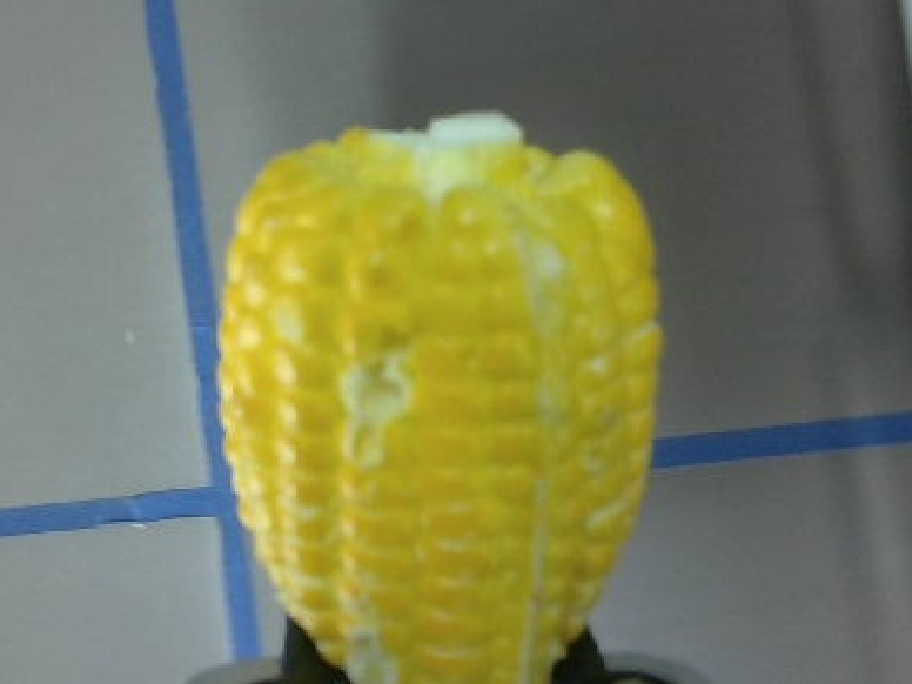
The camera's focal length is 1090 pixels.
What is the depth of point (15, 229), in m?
0.362
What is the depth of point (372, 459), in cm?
10.6
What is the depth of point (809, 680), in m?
0.357
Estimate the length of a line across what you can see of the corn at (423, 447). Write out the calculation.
Actual span ≈ 4.5 cm
Opposite edges: (226, 447), (649, 447)
Span in pixels = 649 - 226 = 423 px
